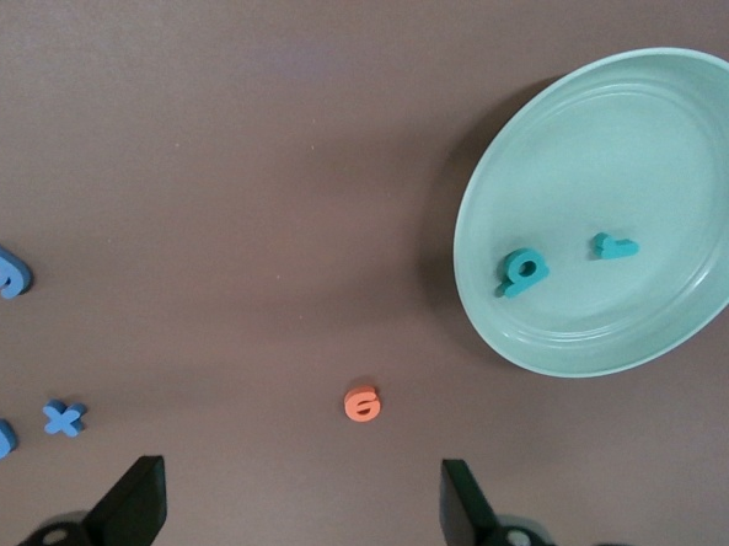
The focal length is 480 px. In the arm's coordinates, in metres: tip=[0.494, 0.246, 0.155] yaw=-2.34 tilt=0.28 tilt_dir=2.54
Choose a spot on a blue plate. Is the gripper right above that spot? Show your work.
Blue plate: at (615, 153)
Where the gripper would land: (307, 294)
Error right in the picture ≈ 0.186 m
Error up in the picture ≈ 0.088 m
Picture right, in the arm's axes = (cos(yaw), sin(yaw)) = (cos(-2.34), sin(-2.34)) = (-0.696, -0.718)
Picture up, in the arm's axes = (-sin(yaw), cos(yaw)) = (0.718, -0.696)
Move = error right × picture right + error up × picture up = 0.186 × (-0.696, -0.718) + 0.088 × (0.718, -0.696) = (-0.066, -0.195) m
Goal = tip + move = (0.494, 0.246) + (-0.066, -0.195) = (0.428, 0.051) m
Length of the move = √((-0.066)² + (-0.195)²) = 0.206 m
Lined up (within 0.02 m)? 0.206 ≥ 0.02, so no
